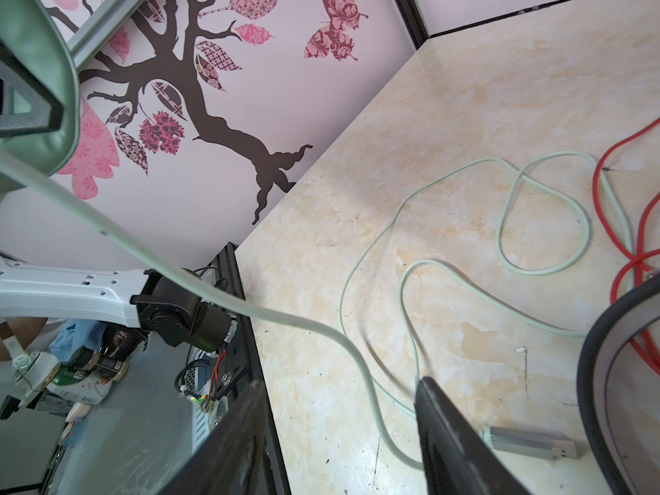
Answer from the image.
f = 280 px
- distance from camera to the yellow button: No yellow button in view
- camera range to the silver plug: 7.4 in
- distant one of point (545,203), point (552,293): Point (545,203)
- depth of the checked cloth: No checked cloth in view
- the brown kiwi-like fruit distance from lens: Brown kiwi-like fruit not found
